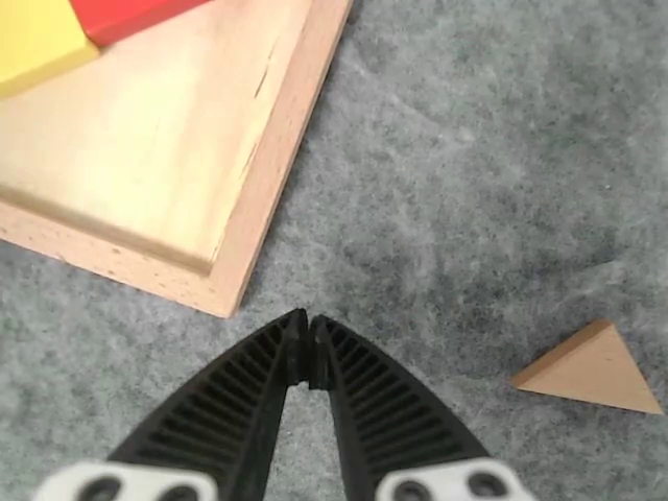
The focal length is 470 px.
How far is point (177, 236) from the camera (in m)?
0.14
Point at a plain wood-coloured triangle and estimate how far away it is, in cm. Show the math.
Pixel: (590, 370)
Endpoints: (586, 401), (601, 321)
Size in pixels = sqrt((601 - 586)^2 + (401 - 321)^2) = 81 px
Real size ≈ 2.4 cm
Depth = focal length * real size / size in pixels = 470 * 2.4 / 81 = 13.9 cm
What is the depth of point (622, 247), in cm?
14.5
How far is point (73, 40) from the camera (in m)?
0.13
